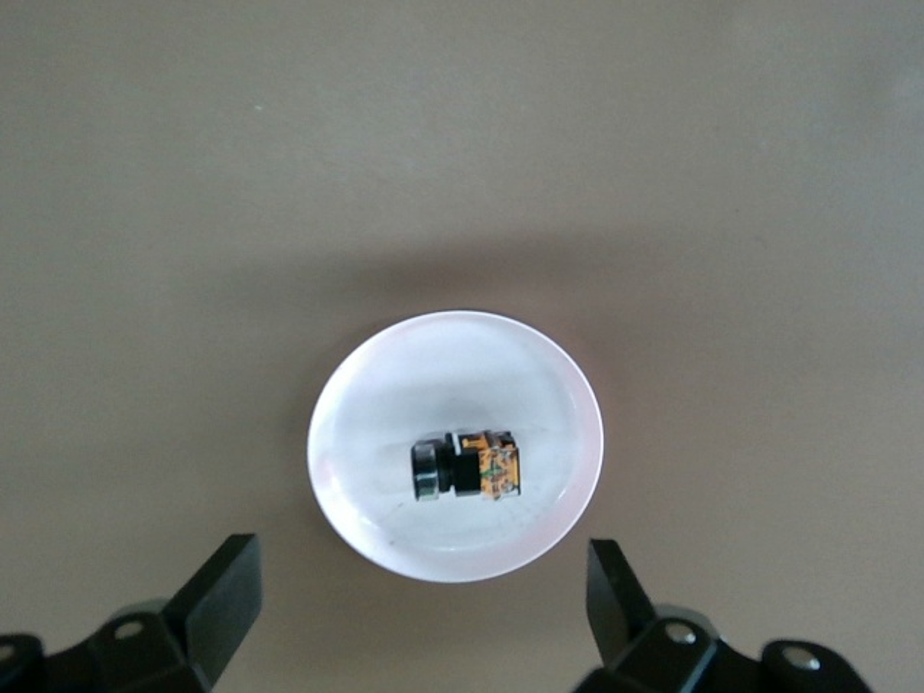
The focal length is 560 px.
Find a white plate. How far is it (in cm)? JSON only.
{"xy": [454, 371], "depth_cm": 35.1}
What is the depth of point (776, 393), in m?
0.376
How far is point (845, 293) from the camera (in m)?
0.362
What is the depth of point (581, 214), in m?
0.337
